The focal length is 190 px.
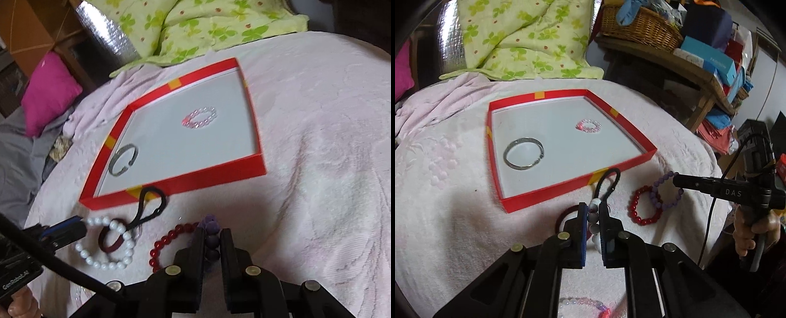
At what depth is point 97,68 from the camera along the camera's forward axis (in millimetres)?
931

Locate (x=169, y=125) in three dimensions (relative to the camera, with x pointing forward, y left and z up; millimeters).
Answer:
(306, 41, 55)

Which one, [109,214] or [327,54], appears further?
[327,54]

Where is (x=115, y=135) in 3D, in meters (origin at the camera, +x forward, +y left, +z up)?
(0.367, 0.163, 0.051)

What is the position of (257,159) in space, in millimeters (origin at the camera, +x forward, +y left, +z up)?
(159, -53, 0)

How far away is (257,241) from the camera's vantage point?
0.448 ft

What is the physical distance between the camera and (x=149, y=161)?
268 mm

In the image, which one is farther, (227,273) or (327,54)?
(327,54)

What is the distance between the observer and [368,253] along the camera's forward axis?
0.280 feet

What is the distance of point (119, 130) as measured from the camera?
14.99 inches

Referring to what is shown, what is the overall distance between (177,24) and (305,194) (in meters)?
0.857

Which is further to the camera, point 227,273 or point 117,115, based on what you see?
point 117,115

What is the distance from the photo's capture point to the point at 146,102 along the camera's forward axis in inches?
16.48

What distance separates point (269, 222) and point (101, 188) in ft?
0.868

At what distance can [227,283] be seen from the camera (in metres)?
0.067

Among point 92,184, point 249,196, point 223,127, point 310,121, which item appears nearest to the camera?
point 249,196

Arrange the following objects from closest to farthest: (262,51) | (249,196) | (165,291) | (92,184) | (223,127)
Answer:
(165,291) < (249,196) < (223,127) < (92,184) < (262,51)

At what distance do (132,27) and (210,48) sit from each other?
0.484 metres

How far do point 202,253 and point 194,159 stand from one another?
0.147 m

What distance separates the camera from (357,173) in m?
0.130

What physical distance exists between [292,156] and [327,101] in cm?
11.3

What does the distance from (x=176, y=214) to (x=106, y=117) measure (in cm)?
53.4

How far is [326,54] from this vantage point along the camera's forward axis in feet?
0.946
